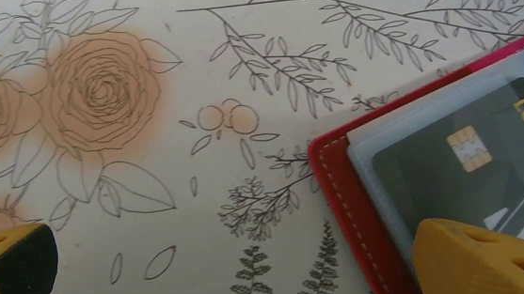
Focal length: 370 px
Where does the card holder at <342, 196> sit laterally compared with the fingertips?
right: 3.1 cm
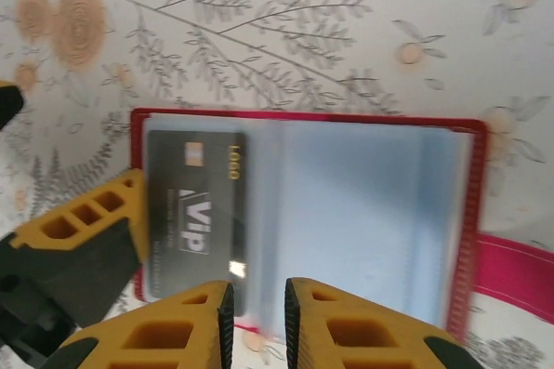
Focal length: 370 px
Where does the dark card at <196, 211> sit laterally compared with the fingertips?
left: 3.0 cm
